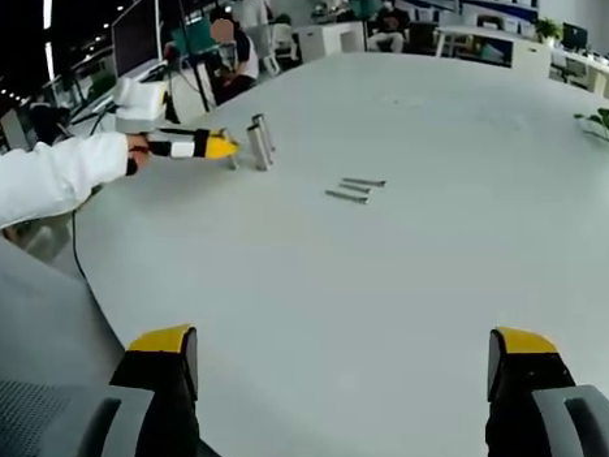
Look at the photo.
1. Camera distance of pixel x=497, y=125? Give it in millimetres.
373
2. What depth would a depth sensor at the camera report for pixel x=539, y=115? Give it in millimetres.
384
3. More than 100 millimeters between the camera and pixel x=292, y=307?
yes
4. Between pixel x=143, y=150 and pixel x=505, y=402, what's closest to the camera?
pixel x=505, y=402
5. Does pixel x=216, y=421 sit beyond the 70 millimeters mark from the camera?
yes
6. How far into the scene is pixel x=543, y=81, counting from the camera? Give it in millimetres.
556
